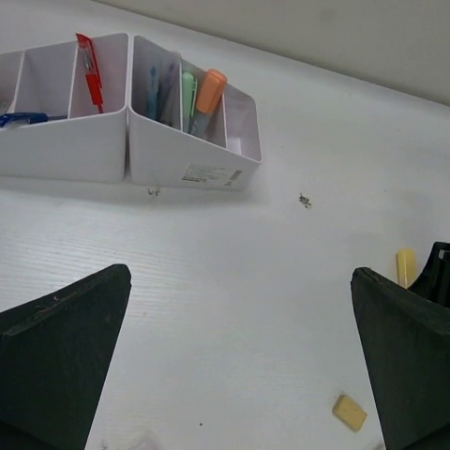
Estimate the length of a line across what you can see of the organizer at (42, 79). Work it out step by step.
Physical size ≈ 15.0 cm
Edges: (107, 181), (117, 34)
Apparent size = √((117 - 107)² + (181 - 34)²) = 147 px
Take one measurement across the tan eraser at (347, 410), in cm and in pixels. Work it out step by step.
Physical size ≈ 3.6 cm
Edges: (336, 401), (362, 423)
Apparent size = √((362 - 336)² + (423 - 401)²) = 34 px
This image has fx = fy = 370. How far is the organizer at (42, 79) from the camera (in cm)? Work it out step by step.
Depth = focal length · physical size / apparent size = 370 · 15.0 / 147 = 37.8 cm
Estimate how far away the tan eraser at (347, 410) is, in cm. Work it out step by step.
Depth = focal length · physical size / apparent size = 370 · 3.6 / 34 = 39.2 cm
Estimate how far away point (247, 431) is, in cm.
36.8
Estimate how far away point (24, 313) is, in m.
0.09
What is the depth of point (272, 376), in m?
0.40
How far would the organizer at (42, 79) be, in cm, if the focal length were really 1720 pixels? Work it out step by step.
Depth = focal length · physical size / apparent size = 1720 · 15.0 / 147 = 175.5 cm
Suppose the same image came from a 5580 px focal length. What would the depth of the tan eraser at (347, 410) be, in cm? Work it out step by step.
Depth = focal length · physical size / apparent size = 5580 · 3.6 / 34 = 590.8 cm
